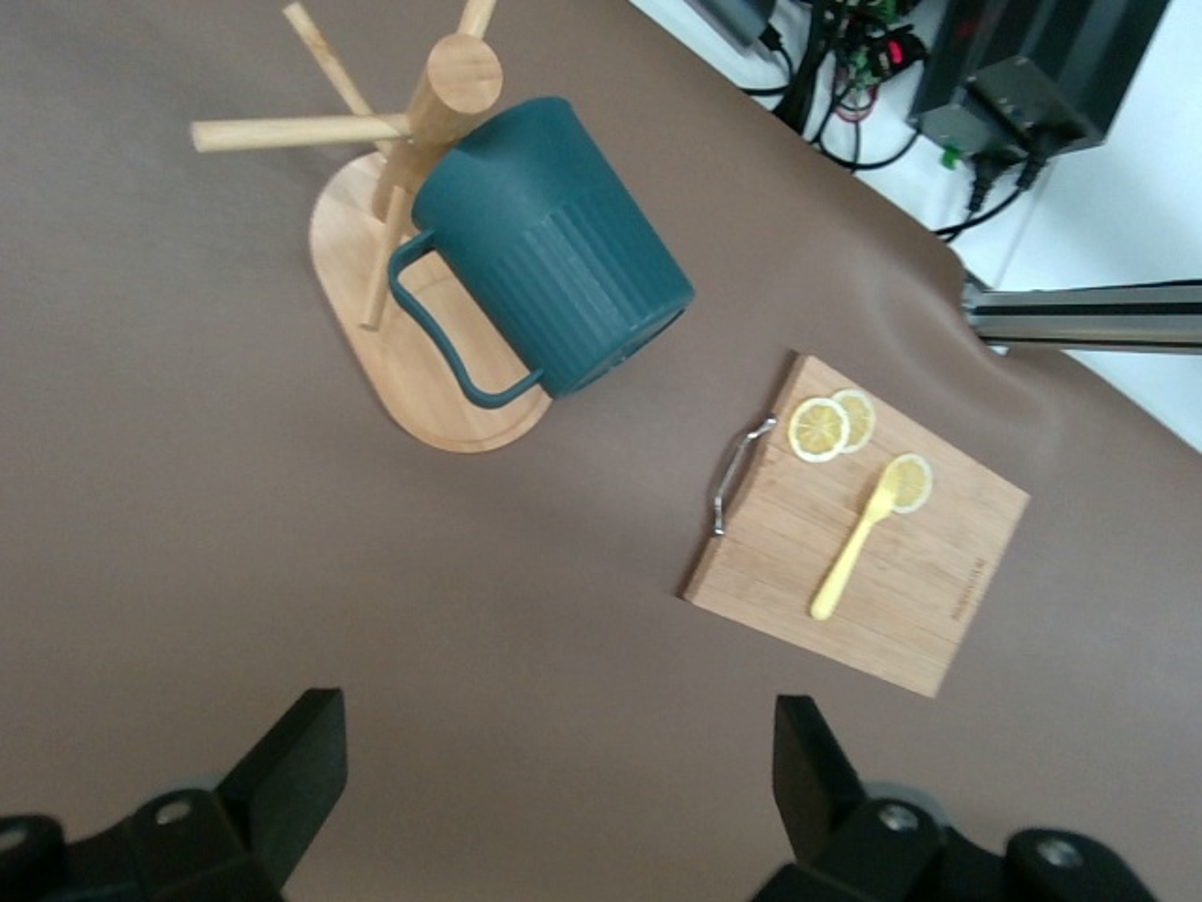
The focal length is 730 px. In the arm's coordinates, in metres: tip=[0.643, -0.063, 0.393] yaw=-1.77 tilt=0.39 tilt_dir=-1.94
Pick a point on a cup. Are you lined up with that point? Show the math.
Cup: pixel (556, 247)
Spot straight below the gripper: (387, 471)
Error right in the picture ~ 0.042 m
Error up in the picture ~ 0.124 m
Picture right, in the arm's axes = (cos(yaw), sin(yaw)) = (cos(-1.77), sin(-1.77)) = (-0.198, -0.980)
Picture up, in the arm's axes = (-sin(yaw), cos(yaw)) = (0.980, -0.198)
Move = error right * picture right + error up * picture up = 0.042 * (-0.198, -0.980) + 0.124 * (0.980, -0.198) = (0.113, -0.066) m
Goal = tip + move = (0.643, -0.063) + (0.113, -0.066) = (0.756, -0.129) m
Length of the move = sqrt(0.113**2 + (-0.066)**2) = 0.131 m
Lined up (within 0.02 m)? 0.131 >= 0.02, so no
